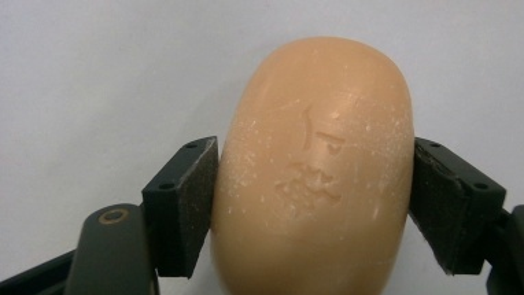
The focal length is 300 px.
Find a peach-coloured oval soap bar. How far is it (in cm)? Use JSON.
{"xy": [312, 195], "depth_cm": 7.6}
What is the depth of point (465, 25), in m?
0.144
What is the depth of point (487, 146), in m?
0.137
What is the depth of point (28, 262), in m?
0.126
